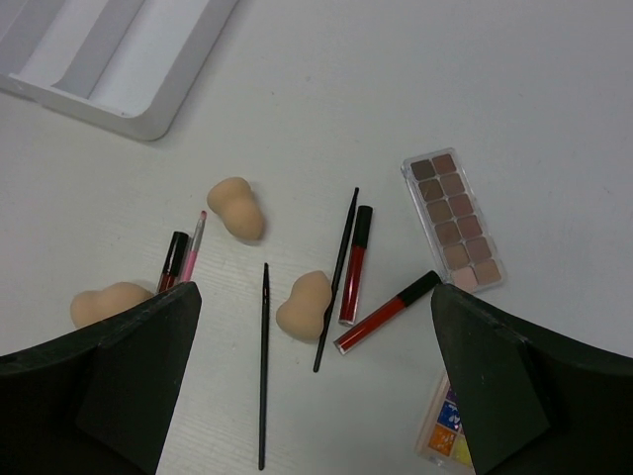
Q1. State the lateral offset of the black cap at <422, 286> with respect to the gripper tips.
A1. right 9.0 cm

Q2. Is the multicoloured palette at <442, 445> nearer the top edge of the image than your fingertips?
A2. no

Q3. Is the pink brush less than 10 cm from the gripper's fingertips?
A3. no

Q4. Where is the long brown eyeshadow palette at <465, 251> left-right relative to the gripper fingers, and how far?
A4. right 13.0 cm

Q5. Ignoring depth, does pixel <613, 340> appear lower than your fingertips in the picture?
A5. yes

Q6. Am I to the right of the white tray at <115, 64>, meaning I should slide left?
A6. yes

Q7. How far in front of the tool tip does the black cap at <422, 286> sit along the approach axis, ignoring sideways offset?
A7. 9.8 cm

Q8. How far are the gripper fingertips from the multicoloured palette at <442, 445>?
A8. 22.4 cm

